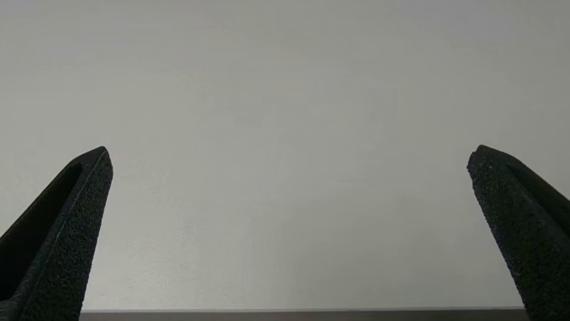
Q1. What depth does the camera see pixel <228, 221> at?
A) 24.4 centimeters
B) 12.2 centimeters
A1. A

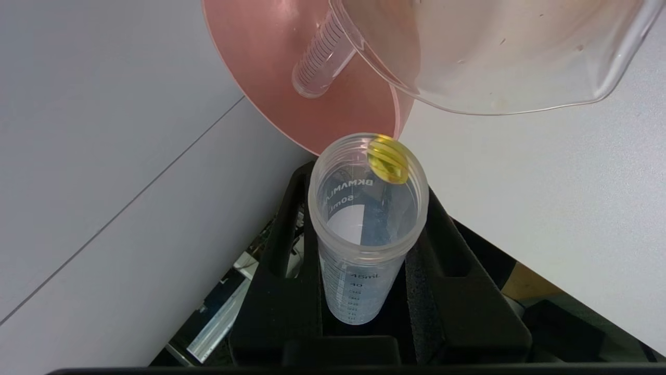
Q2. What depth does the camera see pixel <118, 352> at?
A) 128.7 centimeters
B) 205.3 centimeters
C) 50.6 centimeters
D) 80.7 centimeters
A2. C

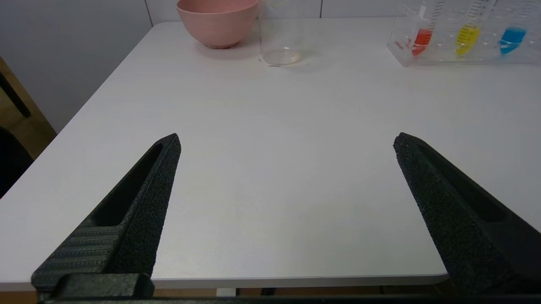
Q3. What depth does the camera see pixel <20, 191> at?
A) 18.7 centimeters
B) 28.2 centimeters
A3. B

